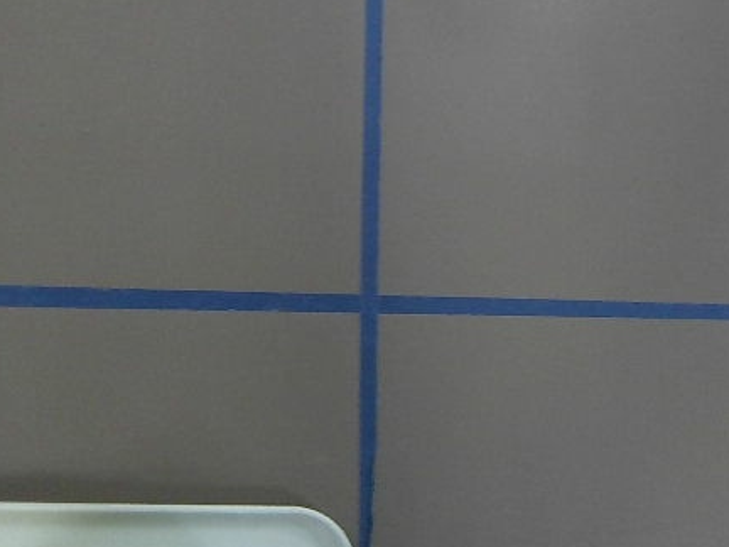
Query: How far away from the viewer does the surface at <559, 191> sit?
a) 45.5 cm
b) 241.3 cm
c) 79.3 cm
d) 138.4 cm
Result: a
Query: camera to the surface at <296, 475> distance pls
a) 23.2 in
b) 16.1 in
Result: b
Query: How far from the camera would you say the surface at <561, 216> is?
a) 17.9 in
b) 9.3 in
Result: a
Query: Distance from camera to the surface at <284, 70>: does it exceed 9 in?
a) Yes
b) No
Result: a
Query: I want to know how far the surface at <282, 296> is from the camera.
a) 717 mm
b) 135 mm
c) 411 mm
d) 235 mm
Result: c
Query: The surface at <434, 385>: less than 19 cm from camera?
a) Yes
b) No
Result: b
